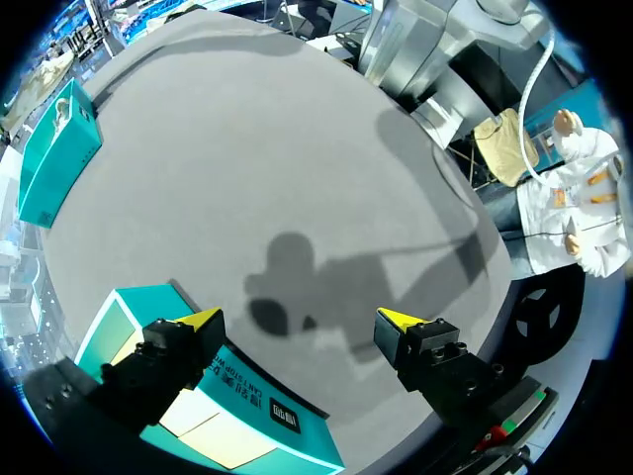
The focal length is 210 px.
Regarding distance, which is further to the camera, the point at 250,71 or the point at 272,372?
the point at 250,71

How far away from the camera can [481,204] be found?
408 mm

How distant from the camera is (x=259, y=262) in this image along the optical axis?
1.014ft

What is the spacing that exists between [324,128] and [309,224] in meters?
0.19

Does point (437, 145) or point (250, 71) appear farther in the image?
point (437, 145)

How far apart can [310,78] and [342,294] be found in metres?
0.46

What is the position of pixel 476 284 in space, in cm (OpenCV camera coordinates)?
(39.5, 11.2, 37.3)

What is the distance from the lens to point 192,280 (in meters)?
0.29

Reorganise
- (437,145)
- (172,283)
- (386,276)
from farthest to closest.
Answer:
(437,145) > (386,276) > (172,283)

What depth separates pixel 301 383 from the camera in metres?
0.29

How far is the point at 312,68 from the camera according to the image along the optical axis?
0.39m

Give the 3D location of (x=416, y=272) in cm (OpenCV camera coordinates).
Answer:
(19.8, 6.6, 34.9)

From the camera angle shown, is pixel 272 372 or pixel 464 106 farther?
pixel 464 106

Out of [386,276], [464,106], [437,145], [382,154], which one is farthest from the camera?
[464,106]

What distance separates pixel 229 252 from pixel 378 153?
32.3cm

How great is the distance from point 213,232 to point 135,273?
173 mm

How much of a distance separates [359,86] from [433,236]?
15.03 inches

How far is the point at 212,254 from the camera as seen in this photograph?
0.30 meters

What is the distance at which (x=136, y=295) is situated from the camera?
0.573 feet

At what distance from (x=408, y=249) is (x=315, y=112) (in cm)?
32.1

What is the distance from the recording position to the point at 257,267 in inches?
12.11

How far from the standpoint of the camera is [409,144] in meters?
0.39

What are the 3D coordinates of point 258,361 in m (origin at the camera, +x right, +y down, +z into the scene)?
(-0.082, 0.198, 0.285)
